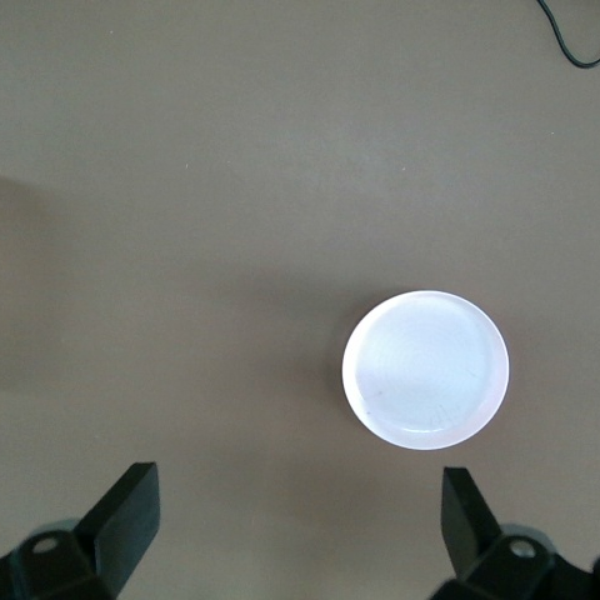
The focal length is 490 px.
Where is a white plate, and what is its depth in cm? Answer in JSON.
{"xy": [426, 356], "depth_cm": 55.3}
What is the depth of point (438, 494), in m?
0.587
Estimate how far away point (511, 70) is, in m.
0.504
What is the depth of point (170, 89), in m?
0.528
